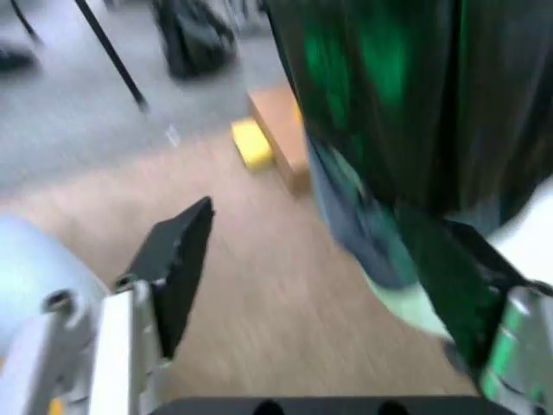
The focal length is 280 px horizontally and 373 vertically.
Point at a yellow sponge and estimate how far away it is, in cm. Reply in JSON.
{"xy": [251, 140], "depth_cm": 71.0}
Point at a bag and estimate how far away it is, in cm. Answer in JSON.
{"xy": [199, 41], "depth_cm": 86.7}
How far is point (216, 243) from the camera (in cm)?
56.2
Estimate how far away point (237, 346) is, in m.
0.444
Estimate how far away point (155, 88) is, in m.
0.888
